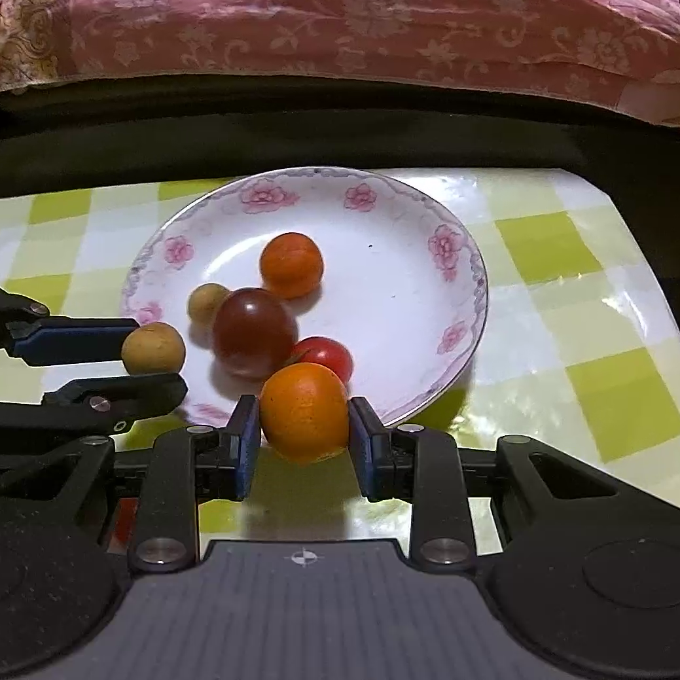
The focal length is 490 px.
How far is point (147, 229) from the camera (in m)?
0.310
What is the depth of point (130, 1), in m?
0.277
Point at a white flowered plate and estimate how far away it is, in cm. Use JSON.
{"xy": [403, 294], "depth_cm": 24.9}
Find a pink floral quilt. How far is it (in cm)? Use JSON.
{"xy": [374, 2], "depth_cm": 26.3}
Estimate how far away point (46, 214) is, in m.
0.326
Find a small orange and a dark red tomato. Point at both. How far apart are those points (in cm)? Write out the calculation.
Small orange: at (305, 397), depth ≈ 13.1 cm
Dark red tomato: at (323, 347), depth ≈ 20.0 cm
Difference across the image ≈ 0.9 cm
Depth difference = 20.0 - 13.1 = 6.9 cm
Straight-line distance = √(difference across the image² + depth difference²) = √(0.9² + 6.9²) = 7.0 cm
